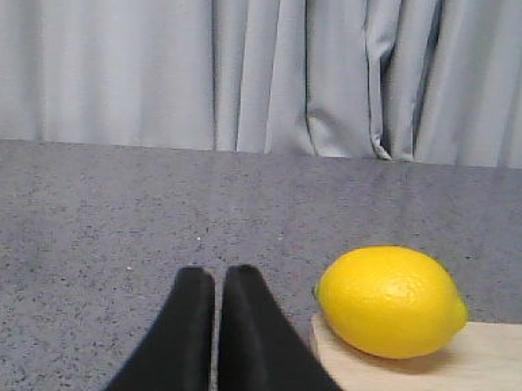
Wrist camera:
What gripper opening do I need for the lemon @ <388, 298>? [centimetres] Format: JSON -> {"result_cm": 7.7}
